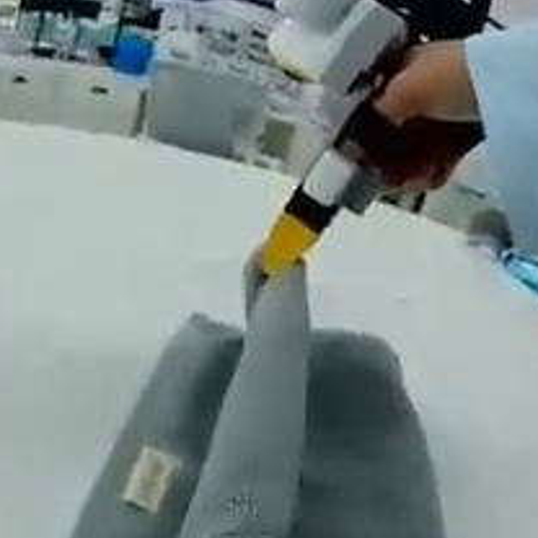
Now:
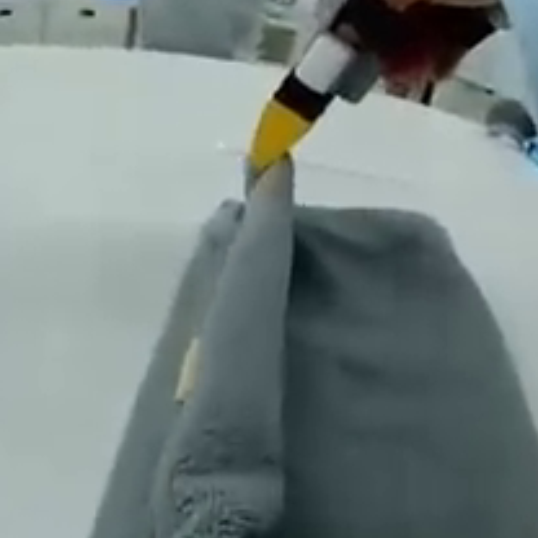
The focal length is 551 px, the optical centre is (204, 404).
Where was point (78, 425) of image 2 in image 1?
[50, 509]
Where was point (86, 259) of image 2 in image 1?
[71, 357]
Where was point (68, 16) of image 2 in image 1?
[81, 92]
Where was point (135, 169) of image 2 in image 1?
[125, 270]
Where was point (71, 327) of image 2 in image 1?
[51, 420]
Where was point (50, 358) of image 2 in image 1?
[31, 446]
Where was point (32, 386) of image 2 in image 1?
[13, 470]
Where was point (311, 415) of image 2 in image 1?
hidden
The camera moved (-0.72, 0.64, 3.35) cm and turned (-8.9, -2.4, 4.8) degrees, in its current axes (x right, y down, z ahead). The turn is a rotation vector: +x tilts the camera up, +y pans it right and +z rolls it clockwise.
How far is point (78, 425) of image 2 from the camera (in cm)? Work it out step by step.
In image 1: (50, 509)
Lens distortion: too large to triangulate
Estimated depth ≈ 20.7 cm
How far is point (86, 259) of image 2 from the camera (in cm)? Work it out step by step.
In image 1: (71, 357)
Lens distortion: too large to triangulate
Estimated depth ≈ 29.5 cm
